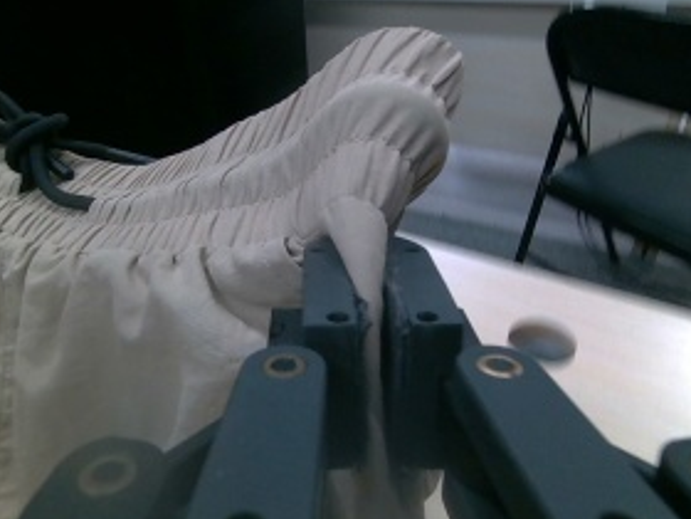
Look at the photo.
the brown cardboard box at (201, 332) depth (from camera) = No brown cardboard box visible
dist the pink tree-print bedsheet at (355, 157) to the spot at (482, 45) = Can't see any pink tree-print bedsheet
the spot at (581, 35) depth from viewpoint = 969 mm
the spot at (517, 117)/the spot at (178, 226) closer to camera = The spot at (178, 226)
